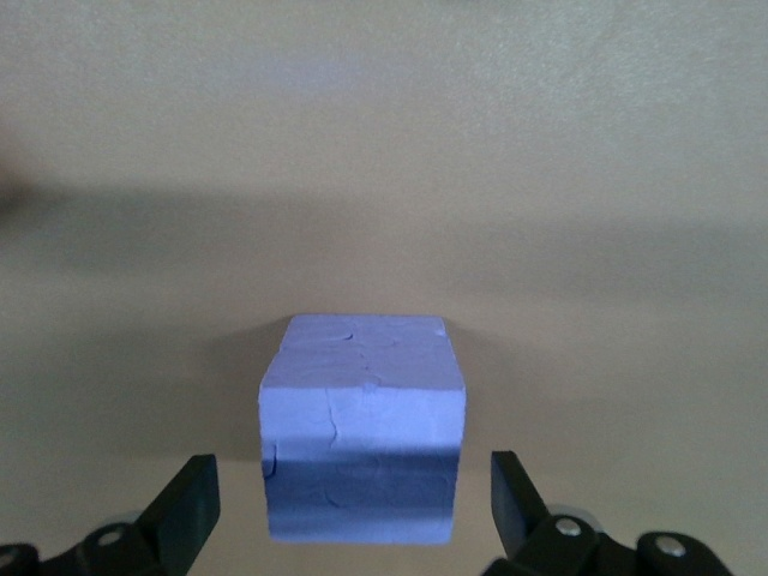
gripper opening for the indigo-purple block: 0.056 meters
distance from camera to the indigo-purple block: 0.127 meters
